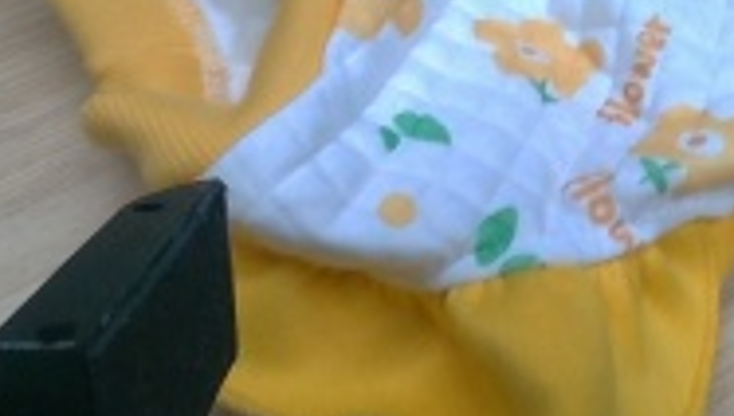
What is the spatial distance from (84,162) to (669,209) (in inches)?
4.77

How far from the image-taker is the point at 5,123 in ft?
0.627

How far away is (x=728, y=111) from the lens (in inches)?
6.46

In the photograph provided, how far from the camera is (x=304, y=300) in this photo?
153mm

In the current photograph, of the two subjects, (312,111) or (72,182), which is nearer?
(312,111)

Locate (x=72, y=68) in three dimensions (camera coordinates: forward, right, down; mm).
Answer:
(200, -67, -32)

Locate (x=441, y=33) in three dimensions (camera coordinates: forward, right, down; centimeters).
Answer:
(18.5, 1.7, -3.8)

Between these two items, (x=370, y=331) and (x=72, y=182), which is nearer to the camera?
(x=370, y=331)

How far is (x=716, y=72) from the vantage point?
17.3 cm

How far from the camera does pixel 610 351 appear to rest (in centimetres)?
13.1

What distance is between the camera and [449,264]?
5.64 inches

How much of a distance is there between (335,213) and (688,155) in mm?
67

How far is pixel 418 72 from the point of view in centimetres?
17.5

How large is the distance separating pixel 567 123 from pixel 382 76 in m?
0.039

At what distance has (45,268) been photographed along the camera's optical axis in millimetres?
174

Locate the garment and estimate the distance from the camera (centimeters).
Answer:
(547, 13), 20.0 centimeters

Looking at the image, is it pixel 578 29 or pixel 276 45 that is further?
pixel 578 29
